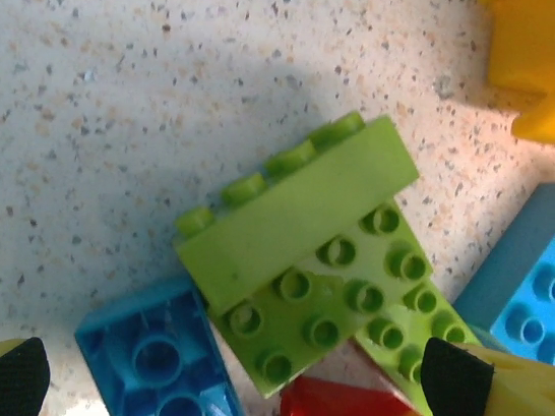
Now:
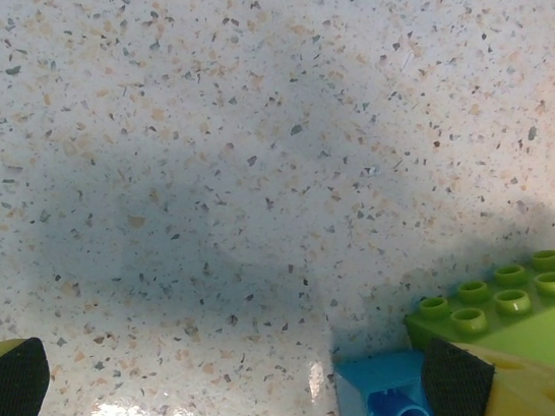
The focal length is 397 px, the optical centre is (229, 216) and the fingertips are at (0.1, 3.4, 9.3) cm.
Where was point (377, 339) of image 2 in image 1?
[143, 270]
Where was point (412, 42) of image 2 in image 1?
out of view
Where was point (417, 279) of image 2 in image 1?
[177, 192]
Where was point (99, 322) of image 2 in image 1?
out of view
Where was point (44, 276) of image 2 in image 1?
out of view
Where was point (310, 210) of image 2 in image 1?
[18, 138]
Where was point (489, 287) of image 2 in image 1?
[266, 180]
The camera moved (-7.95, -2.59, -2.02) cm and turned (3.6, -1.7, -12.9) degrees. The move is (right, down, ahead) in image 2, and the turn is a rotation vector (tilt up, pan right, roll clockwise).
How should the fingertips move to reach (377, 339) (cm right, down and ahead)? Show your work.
Match in image 1: (143, 270)
Lens distortion: small
Corrected for the turn = (143, 270) rotated by (-3.6, 1.7, 12.9) degrees = (142, 276)
Disparity in x = 142 - 377 = -235 px
Pixels from centre = 142 - 229 = -87 px
Depth = (focal length × move right - pixels from centre × move ahead) / disparity = (397 × (-7.95) - (-87) × (-2.02)) / (-235) = (-3156.15 - 175.74) / (-235) = -3331.89 / (-235) = 14.2 cm
Right of the camera = (x - centre x) × depth / focal length = (377 - 229) × 14.2 / 397 = 5.3 cm
Down from the camera = (y - centre y) × depth / focal length = (339 - 216) × 14.2 / 397 = 4.4 cm
From the fingertips = (right, down, depth) - fingertips = (5.3, 4.4, 14.2) - (0.1, 3.4, 9.3) = (5.2, 1.0, 4.9) cm
Is that point where the fingertips would close? no
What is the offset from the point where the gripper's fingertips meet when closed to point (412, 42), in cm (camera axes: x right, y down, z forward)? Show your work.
Match in image 1: out of view, so can't triangulate
Depth by eye ≈ 14.3 cm
Right of the camera = (x - centre x) × depth / focal length = (412 - 229) × 14.3 / 397 = 6.6 cm
Down from the camera = (y - centre y) × depth / focal length = (42 - 216) × 14.3 / 397 = -6.3 cm
From the fingertips = (right, down, depth) - fingertips = (6.6, -6.3, 14.3) - (0.1, 3.4, 9.3) = (6.5, -9.7, 5.0) cm
Is that point where the fingertips would close? no
